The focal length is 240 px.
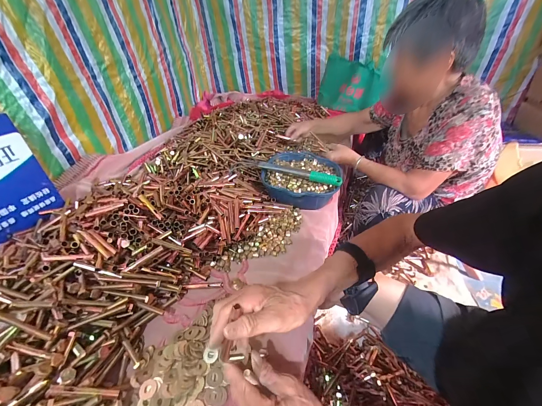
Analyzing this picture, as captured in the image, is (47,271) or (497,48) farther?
(497,48)

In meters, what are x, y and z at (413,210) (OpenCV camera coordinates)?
(0.463, 0.023, 0.770)

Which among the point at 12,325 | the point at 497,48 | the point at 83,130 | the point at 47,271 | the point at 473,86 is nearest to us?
the point at 12,325

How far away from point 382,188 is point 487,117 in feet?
0.956

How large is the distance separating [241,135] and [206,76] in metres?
0.879

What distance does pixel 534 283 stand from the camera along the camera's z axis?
0.301 metres

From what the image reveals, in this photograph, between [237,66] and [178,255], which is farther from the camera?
[237,66]

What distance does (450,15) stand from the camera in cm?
56.7

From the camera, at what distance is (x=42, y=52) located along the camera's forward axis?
2.421 feet

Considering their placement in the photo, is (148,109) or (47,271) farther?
(148,109)

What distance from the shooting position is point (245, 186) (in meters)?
0.665

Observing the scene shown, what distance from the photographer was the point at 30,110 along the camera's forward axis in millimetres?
749

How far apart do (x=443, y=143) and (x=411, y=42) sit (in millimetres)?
282

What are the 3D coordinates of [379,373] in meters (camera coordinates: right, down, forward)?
(0.294, 0.461, 0.640)

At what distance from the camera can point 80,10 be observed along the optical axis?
2.664 ft

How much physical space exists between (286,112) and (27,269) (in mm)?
1099

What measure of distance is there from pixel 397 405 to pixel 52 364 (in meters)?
0.711

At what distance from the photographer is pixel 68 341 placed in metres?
0.369

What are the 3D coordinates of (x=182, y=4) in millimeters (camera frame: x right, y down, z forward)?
(-455, -1023, 1222)

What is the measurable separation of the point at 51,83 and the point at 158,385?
961mm

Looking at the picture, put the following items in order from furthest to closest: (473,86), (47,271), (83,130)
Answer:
(83,130) > (473,86) > (47,271)

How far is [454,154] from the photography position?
634 millimetres

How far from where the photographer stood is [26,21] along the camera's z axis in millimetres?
701
